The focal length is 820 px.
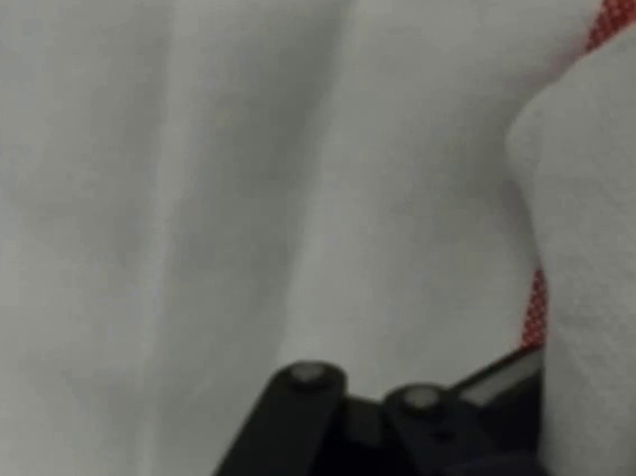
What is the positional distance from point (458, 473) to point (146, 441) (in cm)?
13.7

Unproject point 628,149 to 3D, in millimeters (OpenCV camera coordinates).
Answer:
(52, -15, 134)

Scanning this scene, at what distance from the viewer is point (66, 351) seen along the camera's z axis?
218 mm

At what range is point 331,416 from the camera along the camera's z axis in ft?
0.403

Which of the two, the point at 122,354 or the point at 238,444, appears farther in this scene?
the point at 122,354

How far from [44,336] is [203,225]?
5.1 cm

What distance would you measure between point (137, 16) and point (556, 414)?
0.445 feet

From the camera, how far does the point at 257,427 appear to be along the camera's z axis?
0.120m

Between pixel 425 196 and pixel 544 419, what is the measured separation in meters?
0.072

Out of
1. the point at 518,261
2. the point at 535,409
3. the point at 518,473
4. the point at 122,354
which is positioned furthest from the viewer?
the point at 122,354

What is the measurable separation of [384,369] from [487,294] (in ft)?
0.103

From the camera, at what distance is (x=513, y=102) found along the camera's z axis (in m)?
0.191

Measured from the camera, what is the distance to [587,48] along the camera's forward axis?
18.6 centimetres

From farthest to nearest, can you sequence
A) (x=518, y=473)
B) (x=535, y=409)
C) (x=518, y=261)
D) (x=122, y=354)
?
1. (x=122, y=354)
2. (x=518, y=261)
3. (x=535, y=409)
4. (x=518, y=473)

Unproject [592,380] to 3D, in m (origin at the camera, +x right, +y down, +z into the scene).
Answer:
(0.046, 0.024, 0.133)

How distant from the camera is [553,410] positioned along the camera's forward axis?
0.136 meters

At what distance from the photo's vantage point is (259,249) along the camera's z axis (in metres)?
0.209

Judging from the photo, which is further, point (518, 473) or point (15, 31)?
point (15, 31)

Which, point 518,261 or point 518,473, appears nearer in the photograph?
point 518,473

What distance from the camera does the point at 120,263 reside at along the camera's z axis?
21.3 centimetres

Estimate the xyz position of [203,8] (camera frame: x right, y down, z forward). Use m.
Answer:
(-0.026, -0.054, 0.202)

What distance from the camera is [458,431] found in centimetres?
11.4

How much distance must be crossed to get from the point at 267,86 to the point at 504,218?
0.213 feet
